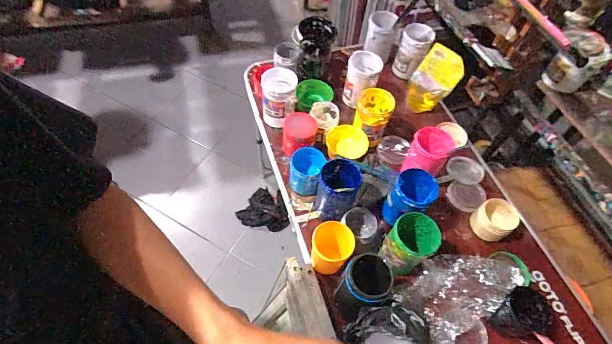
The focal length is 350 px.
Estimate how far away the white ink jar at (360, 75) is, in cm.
104.0
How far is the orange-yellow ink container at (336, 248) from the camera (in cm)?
77.8
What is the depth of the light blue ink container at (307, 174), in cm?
90.0
